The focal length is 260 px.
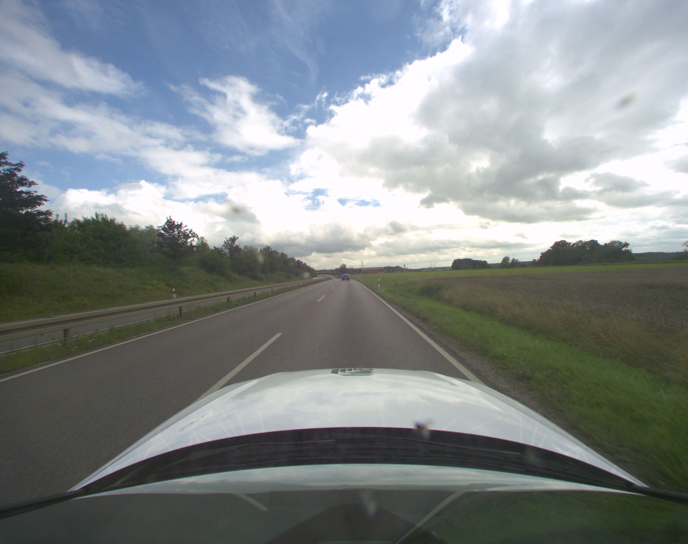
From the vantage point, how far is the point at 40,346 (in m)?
6.20

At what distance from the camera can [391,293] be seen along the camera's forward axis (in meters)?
17.3

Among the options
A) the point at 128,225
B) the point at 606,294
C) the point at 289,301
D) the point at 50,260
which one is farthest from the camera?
the point at 128,225

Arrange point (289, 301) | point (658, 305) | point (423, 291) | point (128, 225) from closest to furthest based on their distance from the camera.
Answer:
point (658, 305)
point (289, 301)
point (423, 291)
point (128, 225)

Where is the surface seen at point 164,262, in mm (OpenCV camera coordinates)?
(-28622, -1207, 39970)

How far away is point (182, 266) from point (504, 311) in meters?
51.1

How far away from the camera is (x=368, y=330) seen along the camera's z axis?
267 inches

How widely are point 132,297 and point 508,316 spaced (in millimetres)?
29130

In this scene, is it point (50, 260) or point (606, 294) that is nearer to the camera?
point (606, 294)

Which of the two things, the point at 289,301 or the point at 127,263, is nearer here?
the point at 289,301

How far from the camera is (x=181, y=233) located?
117ft

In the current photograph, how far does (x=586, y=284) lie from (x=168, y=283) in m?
38.3

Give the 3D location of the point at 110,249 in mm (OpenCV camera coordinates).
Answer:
(-29326, -2595, 31702)

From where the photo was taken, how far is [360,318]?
868 cm

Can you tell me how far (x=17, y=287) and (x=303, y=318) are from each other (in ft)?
75.2

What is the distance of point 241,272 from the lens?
56.6 meters

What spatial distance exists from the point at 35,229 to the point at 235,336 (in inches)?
805

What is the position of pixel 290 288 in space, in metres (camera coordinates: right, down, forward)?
(-6.24, 1.87, 27.49)

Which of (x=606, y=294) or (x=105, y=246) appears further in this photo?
(x=105, y=246)

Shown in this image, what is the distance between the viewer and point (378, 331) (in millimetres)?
6606

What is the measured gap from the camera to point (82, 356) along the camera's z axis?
17.0 ft

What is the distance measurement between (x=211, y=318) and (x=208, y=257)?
4054 cm

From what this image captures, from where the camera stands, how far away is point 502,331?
6494 mm
